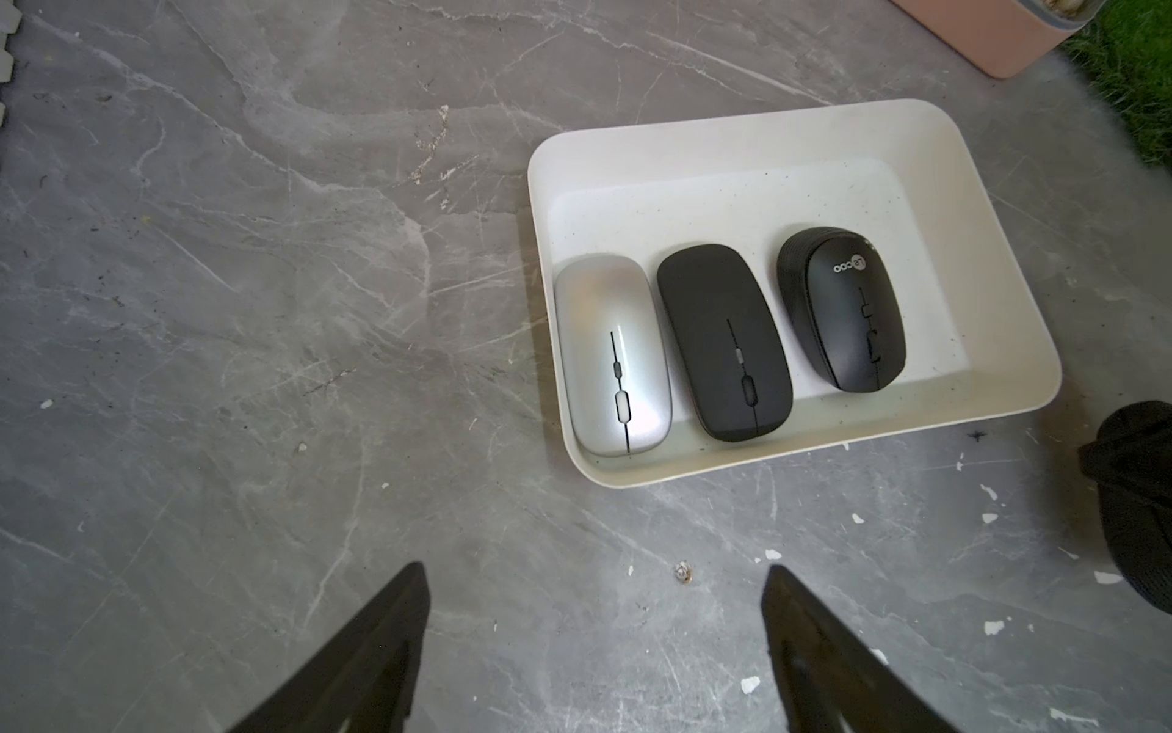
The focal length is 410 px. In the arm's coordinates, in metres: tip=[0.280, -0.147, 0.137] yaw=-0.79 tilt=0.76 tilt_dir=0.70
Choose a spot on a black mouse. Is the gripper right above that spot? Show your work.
Black mouse: pixel (714, 301)
Where the gripper would land: (571, 531)
Error right in the image ≈ 0.080 m
Error up in the image ≈ 0.116 m
Image right, in the arm's axes = (cos(yaw), sin(yaw)) = (cos(-0.79), sin(-0.79)) = (0.704, -0.710)
Image up, in the arm's axes = (-sin(yaw), cos(yaw)) = (0.710, 0.704)
Move = error right · image right + error up · image up = 0.080 · (0.704, -0.710) + 0.116 · (0.710, 0.704) = (0.139, 0.025) m
New position = tip + move = (0.280, -0.147) + (0.139, 0.025) = (0.419, -0.122) m
Distance to move = √(0.139² + 0.025²) = 0.141 m
Lined up (within 0.02 m)? 0.141 ≥ 0.02, so no
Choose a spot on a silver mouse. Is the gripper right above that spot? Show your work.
Silver mouse: pixel (608, 322)
Where the gripper would land: (571, 531)
Error right in the image ≈ 0.019 m
Error up in the image ≈ 0.103 m
Image right, in the arm's axes = (cos(yaw), sin(yaw)) = (cos(-0.79), sin(-0.79)) = (0.704, -0.710)
Image up, in the arm's axes = (-sin(yaw), cos(yaw)) = (0.710, 0.704)
Move = error right · image right + error up · image up = 0.019 · (0.704, -0.710) + 0.103 · (0.710, 0.704) = (0.087, 0.059) m
New position = tip + move = (0.280, -0.147) + (0.087, 0.059) = (0.367, -0.088) m
Distance to move = √(0.087² + 0.059²) = 0.105 m
Lined up (within 0.02 m)? 0.105 ≥ 0.02, so no
